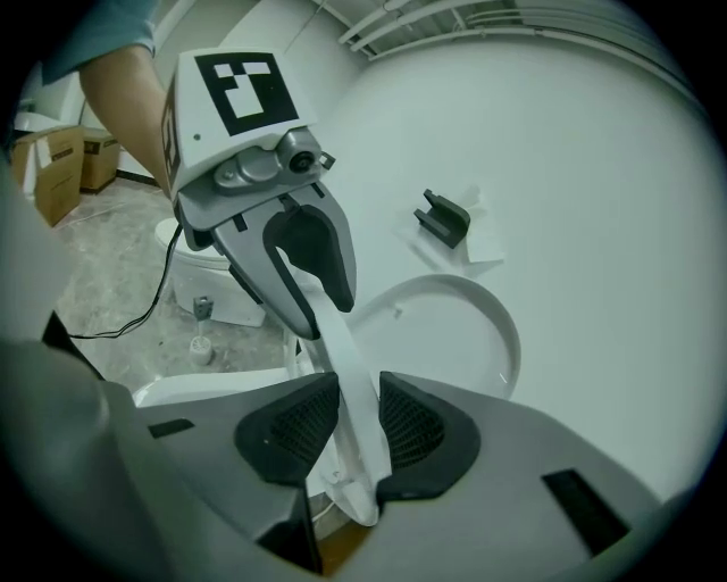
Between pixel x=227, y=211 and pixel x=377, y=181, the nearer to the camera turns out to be pixel x=227, y=211.
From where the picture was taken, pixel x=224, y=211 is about 0.077 m away.
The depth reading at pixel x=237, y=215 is 0.085 m.
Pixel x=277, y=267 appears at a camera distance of 0.101 m.
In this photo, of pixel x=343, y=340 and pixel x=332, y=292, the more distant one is pixel x=332, y=292.
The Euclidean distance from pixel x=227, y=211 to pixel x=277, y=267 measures 0.044 m.
